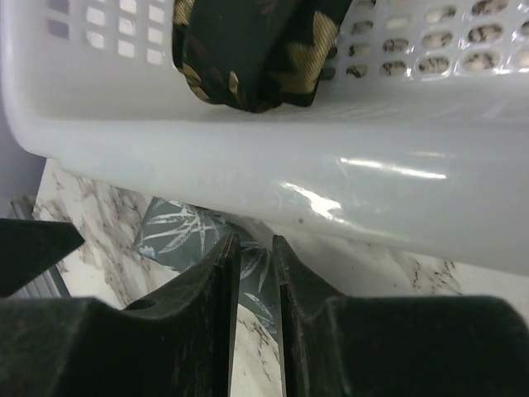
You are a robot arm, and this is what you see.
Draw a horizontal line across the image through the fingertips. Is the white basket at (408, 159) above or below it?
In the image, the white basket at (408, 159) is above the fingertips.
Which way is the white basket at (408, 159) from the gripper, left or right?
Right, no doubt.
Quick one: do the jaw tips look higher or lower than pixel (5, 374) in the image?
In the image, the jaw tips appear higher than pixel (5, 374).
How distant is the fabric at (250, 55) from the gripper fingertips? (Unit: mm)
Estimated at 81 millimetres.
